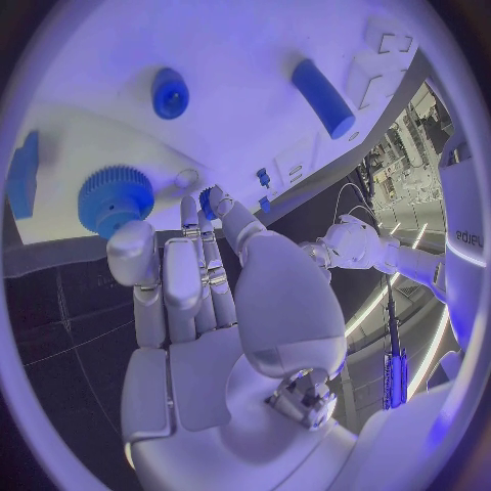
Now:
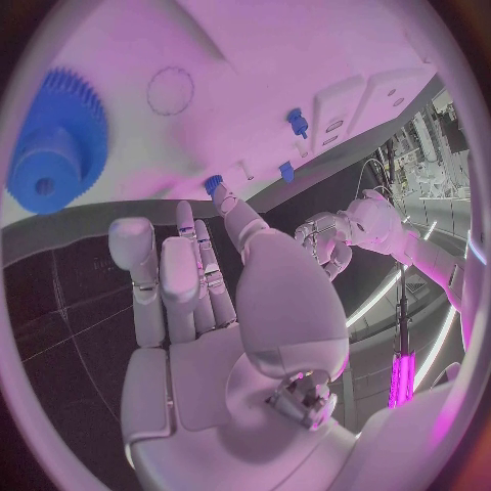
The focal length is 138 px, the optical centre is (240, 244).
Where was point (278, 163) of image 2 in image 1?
[257, 198]
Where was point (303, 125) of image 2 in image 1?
[266, 179]
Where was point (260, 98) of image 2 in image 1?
[235, 171]
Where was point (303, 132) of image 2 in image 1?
[266, 184]
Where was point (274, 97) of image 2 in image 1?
[244, 168]
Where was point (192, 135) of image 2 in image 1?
[196, 195]
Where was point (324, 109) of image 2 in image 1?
[282, 165]
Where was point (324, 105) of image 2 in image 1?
[281, 163]
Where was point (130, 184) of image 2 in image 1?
[156, 221]
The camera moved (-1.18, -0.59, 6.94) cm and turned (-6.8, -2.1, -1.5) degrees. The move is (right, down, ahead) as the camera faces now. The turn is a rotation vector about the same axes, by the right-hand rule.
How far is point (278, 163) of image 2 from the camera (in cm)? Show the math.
In image 1: (257, 198)
Lens distortion: too large to triangulate
Estimated depth ≈ 19.7 cm
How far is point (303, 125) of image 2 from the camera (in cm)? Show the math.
In image 1: (266, 179)
Lens distortion: too large to triangulate
Estimated depth ≈ 9.6 cm
